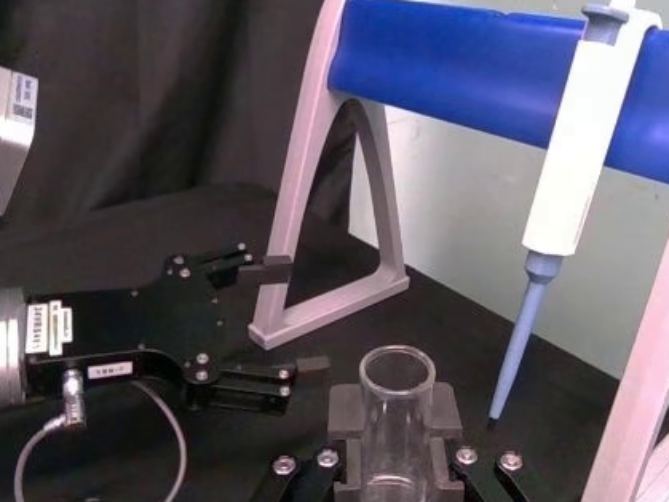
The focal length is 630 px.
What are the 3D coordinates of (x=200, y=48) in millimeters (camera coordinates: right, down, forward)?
(-159, -240, 731)

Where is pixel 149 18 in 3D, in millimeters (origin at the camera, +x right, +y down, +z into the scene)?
(-210, -264, 696)

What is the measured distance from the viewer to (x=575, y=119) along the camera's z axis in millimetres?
285

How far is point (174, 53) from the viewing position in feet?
2.357

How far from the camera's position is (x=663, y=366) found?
0.947 feet

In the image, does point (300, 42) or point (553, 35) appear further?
point (300, 42)

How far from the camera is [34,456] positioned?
0.403m

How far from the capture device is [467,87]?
0.368m

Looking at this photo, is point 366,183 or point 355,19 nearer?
point 355,19

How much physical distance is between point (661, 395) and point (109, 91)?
2.090ft

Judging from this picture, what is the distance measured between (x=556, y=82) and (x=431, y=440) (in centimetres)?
24.5

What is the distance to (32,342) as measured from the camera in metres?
0.306

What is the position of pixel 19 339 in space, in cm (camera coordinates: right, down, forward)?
(-14.7, 4.1, 29.8)

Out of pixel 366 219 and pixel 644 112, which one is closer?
pixel 644 112

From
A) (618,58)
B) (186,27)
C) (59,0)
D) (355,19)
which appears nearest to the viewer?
(618,58)

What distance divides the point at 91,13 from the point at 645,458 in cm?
66.0

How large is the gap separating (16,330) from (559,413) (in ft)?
1.179

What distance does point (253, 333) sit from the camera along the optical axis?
0.520 meters

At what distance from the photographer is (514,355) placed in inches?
13.22

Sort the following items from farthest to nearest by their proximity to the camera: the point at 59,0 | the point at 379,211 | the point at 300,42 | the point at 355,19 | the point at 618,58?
the point at 300,42 > the point at 59,0 > the point at 379,211 > the point at 355,19 > the point at 618,58

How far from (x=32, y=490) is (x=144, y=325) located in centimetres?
14.0

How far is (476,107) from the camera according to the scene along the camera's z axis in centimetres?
36.5

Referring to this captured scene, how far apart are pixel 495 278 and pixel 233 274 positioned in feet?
2.101
